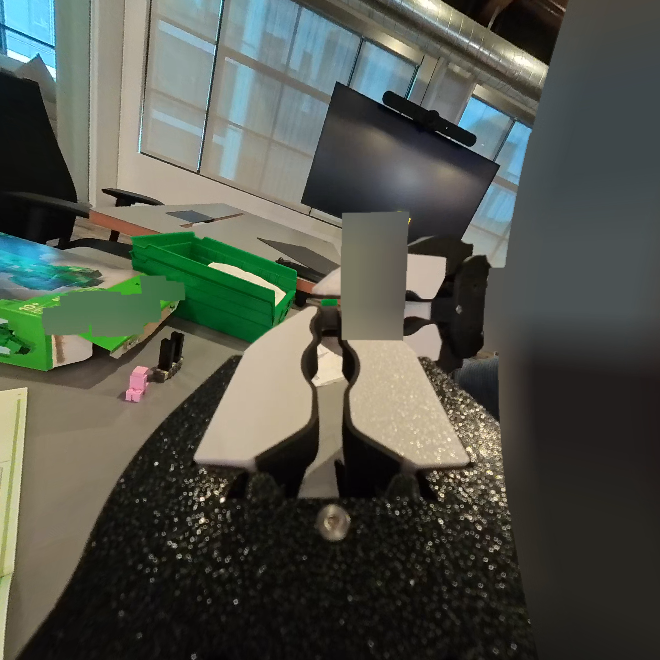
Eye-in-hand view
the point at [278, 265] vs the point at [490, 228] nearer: the point at [278, 265]
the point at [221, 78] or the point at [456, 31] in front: the point at [456, 31]
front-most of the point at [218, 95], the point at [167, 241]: the point at [167, 241]
